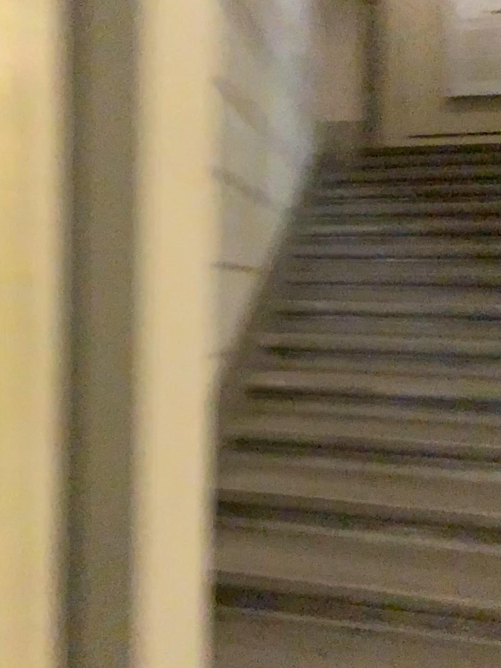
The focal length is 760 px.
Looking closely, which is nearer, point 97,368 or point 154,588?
point 97,368

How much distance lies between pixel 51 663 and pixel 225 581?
122cm

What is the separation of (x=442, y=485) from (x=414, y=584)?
0.44 meters

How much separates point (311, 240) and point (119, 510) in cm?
372

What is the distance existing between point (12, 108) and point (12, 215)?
107 mm

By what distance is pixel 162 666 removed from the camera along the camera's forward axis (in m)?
1.39

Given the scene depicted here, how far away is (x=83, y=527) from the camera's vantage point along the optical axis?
0.79m

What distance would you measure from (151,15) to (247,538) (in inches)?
63.8

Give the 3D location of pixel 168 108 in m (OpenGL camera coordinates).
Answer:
(-0.13, 0.36, -1.20)

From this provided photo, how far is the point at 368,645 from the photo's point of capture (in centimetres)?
197

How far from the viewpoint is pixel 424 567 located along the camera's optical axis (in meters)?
2.18

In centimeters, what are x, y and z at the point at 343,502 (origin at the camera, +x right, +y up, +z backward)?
(29, -53, -241)

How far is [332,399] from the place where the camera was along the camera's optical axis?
2905mm

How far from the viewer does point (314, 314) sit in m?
3.52

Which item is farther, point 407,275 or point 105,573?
point 407,275

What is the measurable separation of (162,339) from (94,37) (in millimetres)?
614

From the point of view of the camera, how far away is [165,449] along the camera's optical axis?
1.32m

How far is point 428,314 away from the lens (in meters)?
3.45

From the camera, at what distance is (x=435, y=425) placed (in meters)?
2.72

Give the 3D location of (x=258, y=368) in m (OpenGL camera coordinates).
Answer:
(0.03, -0.14, -3.12)

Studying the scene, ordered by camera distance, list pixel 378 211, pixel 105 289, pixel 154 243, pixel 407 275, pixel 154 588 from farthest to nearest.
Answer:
pixel 378 211
pixel 407 275
pixel 154 588
pixel 154 243
pixel 105 289

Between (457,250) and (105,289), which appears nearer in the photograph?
(105,289)

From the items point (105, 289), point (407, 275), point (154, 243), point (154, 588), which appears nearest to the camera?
point (105, 289)
